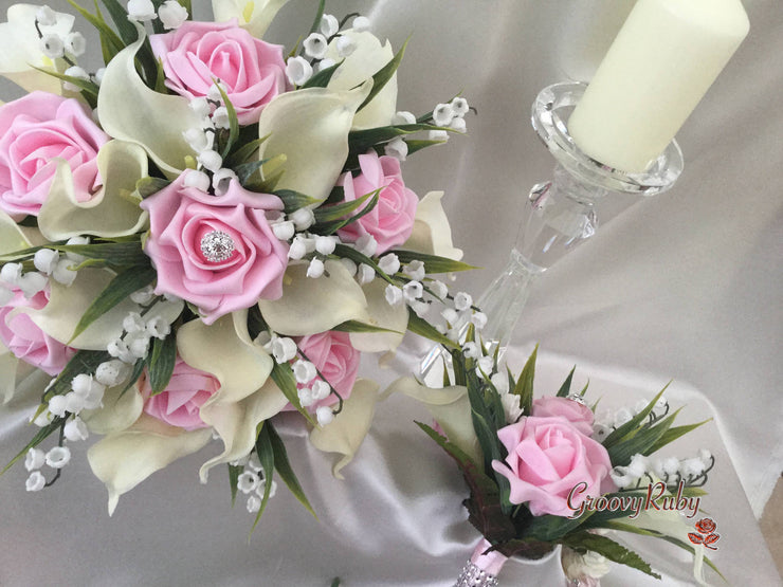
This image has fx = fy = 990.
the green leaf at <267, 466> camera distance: 506 millimetres.
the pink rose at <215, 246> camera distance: 441 millimetres.
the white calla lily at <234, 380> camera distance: 477 millimetres.
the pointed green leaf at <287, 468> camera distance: 521 millimetres.
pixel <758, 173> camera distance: 768 millimetres.
